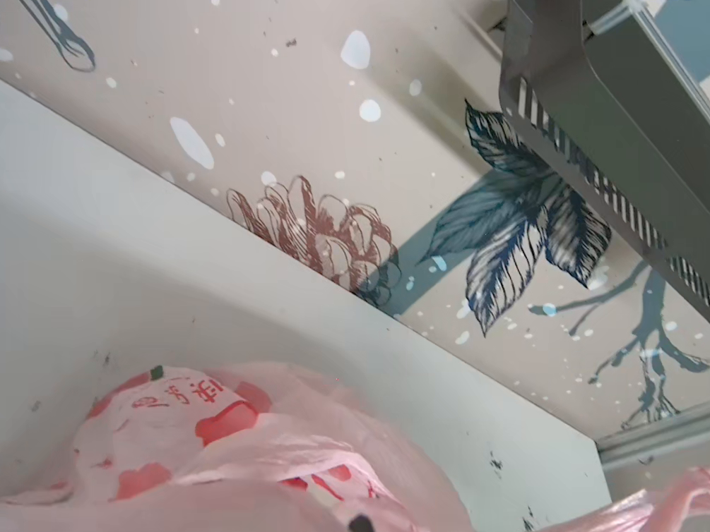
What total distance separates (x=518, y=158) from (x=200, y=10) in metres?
0.359

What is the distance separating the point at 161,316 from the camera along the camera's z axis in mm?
452

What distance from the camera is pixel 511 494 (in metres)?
0.683

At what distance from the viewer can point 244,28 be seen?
44.4 cm

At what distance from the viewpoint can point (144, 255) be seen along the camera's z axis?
0.472 m

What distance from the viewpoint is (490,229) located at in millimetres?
614

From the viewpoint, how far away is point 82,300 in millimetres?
408

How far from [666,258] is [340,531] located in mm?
423

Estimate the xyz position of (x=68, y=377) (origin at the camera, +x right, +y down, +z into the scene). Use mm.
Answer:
(-228, 82, 372)

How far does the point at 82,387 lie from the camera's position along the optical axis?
37.5cm

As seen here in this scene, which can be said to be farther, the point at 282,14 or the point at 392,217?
the point at 392,217

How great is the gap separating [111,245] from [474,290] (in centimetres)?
47.2

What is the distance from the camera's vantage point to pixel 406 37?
45.0cm

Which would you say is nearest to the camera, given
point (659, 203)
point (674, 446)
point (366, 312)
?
point (659, 203)

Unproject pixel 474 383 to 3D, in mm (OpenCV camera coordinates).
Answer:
(188, 174, 761)

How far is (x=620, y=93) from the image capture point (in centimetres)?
42.6

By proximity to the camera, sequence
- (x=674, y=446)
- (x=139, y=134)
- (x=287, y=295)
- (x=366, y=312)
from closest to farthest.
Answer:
(x=139, y=134)
(x=287, y=295)
(x=366, y=312)
(x=674, y=446)

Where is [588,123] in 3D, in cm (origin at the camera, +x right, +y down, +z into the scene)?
(15.3, -8.8, 31.8)

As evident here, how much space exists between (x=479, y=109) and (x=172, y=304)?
36.5 cm

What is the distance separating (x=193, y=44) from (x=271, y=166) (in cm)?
14.3

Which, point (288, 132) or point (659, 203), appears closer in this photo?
point (659, 203)

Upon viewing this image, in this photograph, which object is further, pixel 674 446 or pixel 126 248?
pixel 674 446

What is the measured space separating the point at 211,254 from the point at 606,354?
2.101ft
